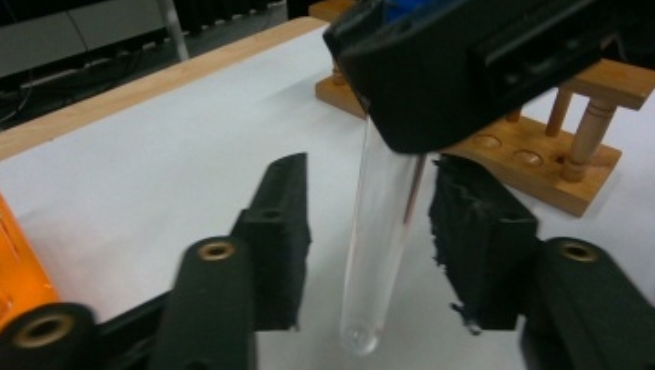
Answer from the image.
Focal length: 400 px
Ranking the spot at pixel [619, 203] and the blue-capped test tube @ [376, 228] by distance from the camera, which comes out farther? The spot at pixel [619, 203], I'd say.
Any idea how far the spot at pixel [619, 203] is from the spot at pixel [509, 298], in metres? They're about 0.243 metres apart.
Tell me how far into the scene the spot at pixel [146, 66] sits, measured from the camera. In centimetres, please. Approximately 190.1 centimetres.
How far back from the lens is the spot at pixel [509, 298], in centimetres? That's 7.5 centimetres.
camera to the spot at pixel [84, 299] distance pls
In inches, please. Roughly 8.6 inches.
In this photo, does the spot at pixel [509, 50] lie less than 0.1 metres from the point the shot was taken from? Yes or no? yes
